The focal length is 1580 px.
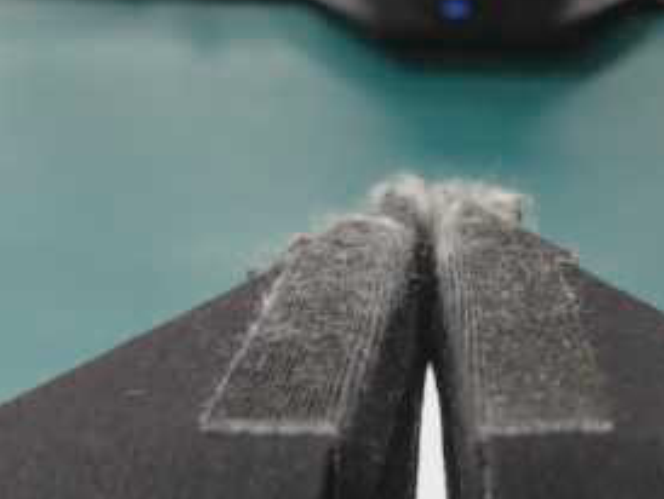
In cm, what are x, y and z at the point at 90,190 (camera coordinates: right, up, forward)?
(-10.2, 2.5, 67.6)

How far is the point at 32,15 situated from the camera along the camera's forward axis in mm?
804

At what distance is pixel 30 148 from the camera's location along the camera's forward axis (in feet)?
2.308

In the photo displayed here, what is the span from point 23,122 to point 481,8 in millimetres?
218

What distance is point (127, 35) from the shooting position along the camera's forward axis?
789 millimetres

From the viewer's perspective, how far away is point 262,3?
0.813 meters

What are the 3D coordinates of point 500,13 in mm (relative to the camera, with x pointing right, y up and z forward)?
(79, 112, 737)

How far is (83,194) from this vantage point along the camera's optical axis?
67.2cm

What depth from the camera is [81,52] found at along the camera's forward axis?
30.42 inches

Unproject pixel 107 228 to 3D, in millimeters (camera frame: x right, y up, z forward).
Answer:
(-91, 9, 652)

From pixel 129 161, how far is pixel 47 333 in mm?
119

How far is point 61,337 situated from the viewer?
59.7 centimetres

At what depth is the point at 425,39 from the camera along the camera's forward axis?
2.432 ft

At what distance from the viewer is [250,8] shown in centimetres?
80.9
